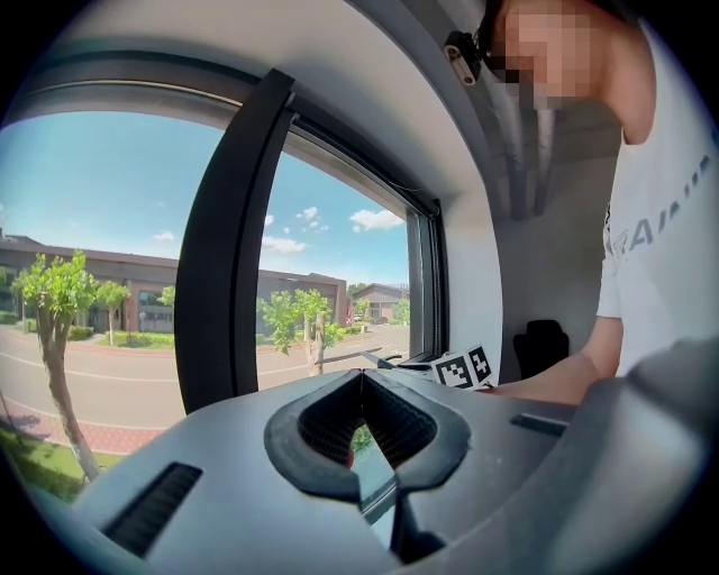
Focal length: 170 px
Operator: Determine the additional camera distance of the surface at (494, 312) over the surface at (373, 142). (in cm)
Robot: 12.9cm
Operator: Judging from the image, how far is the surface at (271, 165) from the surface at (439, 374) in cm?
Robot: 50.5cm
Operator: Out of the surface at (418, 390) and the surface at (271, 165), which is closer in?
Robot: the surface at (418, 390)
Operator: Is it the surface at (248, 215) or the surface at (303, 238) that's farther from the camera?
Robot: the surface at (303, 238)
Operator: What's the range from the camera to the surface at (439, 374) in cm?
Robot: 25.2cm
